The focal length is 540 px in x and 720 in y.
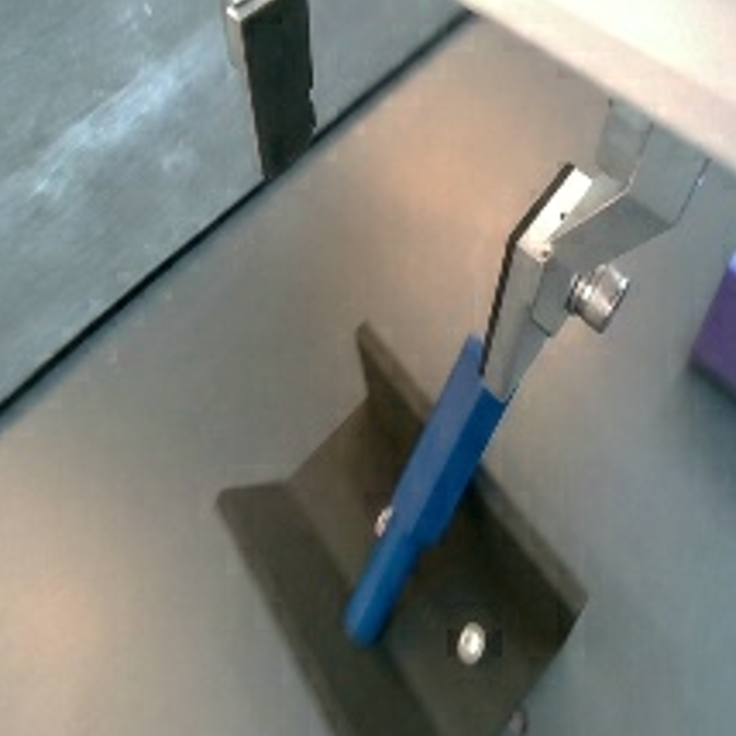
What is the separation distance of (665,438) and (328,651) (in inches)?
6.59

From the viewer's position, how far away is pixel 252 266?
329 millimetres

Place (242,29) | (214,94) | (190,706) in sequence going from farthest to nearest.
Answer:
1. (214,94)
2. (190,706)
3. (242,29)

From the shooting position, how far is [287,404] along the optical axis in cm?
28.5

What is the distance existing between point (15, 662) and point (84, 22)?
0.881ft

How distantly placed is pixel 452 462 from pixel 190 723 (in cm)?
14.2

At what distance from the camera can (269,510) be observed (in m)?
0.235

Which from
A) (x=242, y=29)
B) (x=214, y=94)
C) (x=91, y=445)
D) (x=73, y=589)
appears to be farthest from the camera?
(x=214, y=94)

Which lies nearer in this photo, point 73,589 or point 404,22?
point 73,589

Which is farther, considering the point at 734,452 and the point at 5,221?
the point at 5,221

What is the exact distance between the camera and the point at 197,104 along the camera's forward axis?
0.335 metres

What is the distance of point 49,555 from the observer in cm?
26.8

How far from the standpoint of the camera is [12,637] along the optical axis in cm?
25.3

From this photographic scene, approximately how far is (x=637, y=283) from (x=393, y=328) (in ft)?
0.425

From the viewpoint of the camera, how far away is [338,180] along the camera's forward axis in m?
0.349

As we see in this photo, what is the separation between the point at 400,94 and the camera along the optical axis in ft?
1.235

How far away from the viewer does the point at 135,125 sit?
323mm

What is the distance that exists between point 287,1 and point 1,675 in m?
0.257

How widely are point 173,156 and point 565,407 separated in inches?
10.05

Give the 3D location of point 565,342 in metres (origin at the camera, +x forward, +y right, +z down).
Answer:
(0.276, 0.101, -0.010)

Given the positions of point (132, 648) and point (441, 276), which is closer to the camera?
point (132, 648)

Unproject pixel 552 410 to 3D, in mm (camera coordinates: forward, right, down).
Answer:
(262, 89, 16)

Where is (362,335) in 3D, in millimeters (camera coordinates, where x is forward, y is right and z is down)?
(236, -2, -11)
